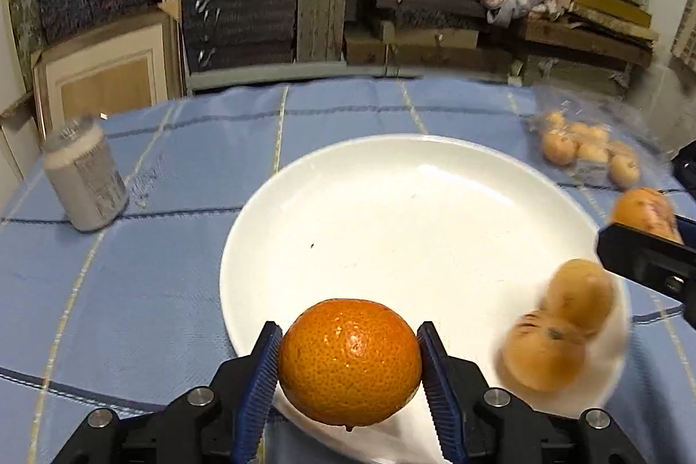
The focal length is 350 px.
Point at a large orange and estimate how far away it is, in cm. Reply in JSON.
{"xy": [350, 361], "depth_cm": 9.4}
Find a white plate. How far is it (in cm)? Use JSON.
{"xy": [445, 231], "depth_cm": 25.7}
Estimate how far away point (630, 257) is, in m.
0.099
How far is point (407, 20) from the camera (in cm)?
101.8
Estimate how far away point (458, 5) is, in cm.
98.5
